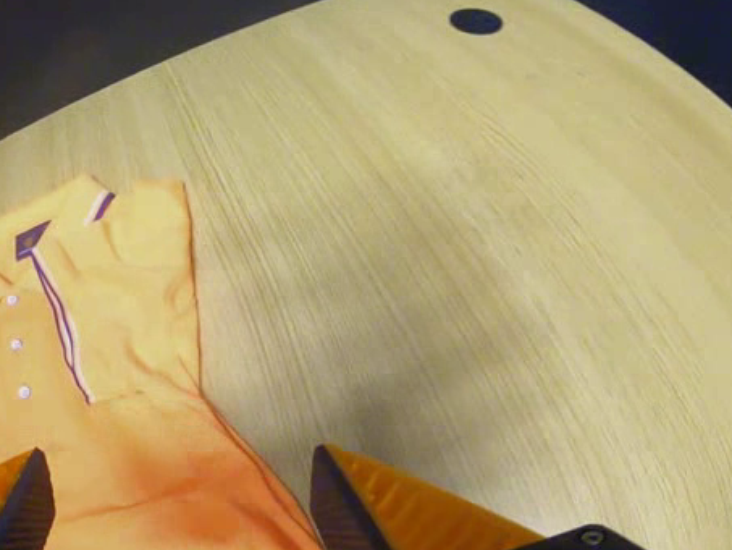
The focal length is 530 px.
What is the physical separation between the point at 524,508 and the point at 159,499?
18.9 centimetres

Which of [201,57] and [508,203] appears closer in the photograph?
[508,203]

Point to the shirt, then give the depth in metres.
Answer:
[96, 426], 0.258 metres

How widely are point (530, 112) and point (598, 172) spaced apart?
78 millimetres

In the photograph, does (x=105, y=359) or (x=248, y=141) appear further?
(x=248, y=141)

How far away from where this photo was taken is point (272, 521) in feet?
0.761

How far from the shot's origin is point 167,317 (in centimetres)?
29.9

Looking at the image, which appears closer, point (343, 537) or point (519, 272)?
point (343, 537)

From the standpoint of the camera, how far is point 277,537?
0.227 m

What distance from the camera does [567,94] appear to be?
0.377 meters

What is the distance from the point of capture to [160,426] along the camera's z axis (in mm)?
259

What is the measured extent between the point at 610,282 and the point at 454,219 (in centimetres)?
11.0

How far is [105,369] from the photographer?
277 millimetres

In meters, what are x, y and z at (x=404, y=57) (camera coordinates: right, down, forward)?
(0.048, -0.212, 0.428)

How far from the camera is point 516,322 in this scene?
0.937ft

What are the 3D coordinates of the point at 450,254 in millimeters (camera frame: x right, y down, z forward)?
(52, -13, 315)

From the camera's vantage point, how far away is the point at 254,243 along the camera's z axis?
0.336 m

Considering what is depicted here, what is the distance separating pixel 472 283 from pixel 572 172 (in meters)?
0.122
